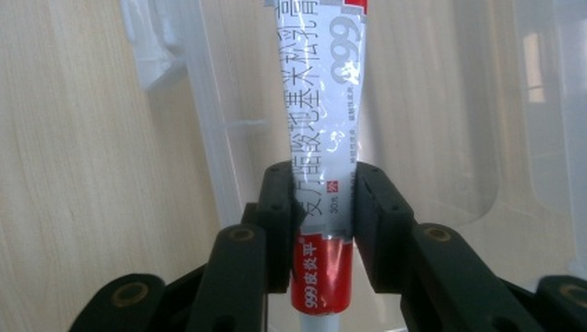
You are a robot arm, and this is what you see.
Is the box seen at (442, 125) more in the foreground than point (310, 246)? Reply YES or NO.
NO
What is the depth value of point (159, 122) (meters)?
0.199m
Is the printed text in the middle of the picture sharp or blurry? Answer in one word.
Sharp
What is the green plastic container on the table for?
The container is clear, not green.
So how far away from us is the tube seen at (323, 125) in this picture (meters)?
0.083m
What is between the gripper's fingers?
The gripper has a white and red tube with Chinese writing between its fingers.
